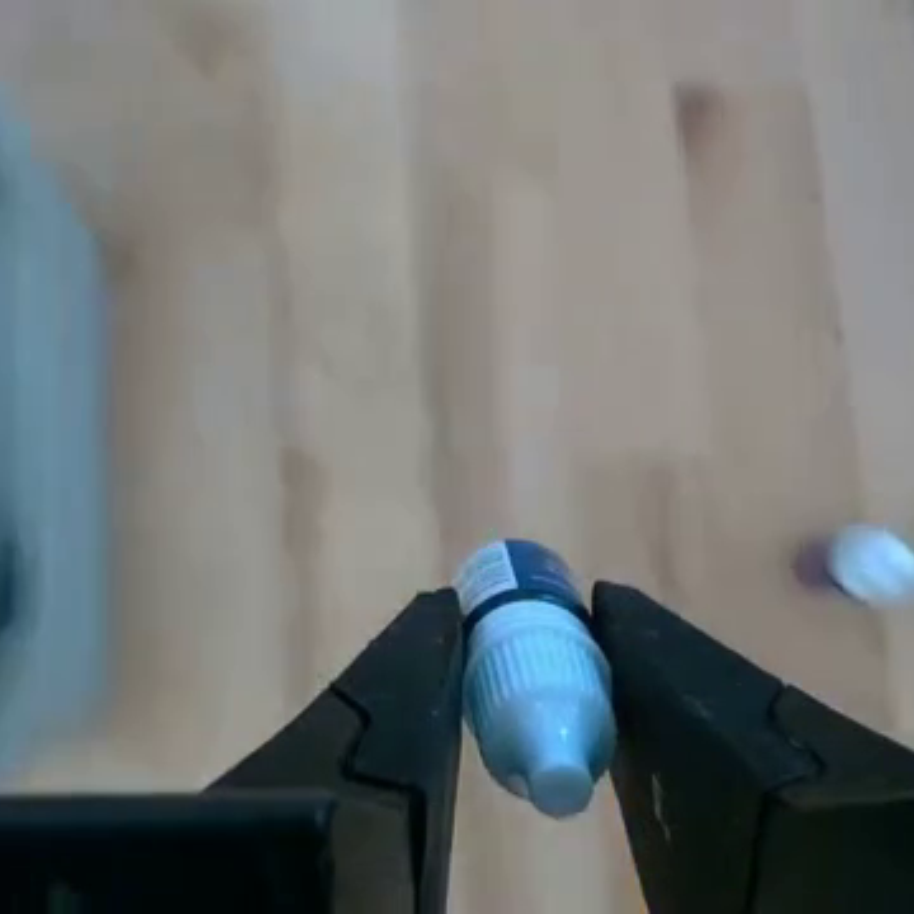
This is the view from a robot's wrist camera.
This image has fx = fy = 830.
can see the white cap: Y.
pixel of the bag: Can't see any bag.
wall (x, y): Not found.
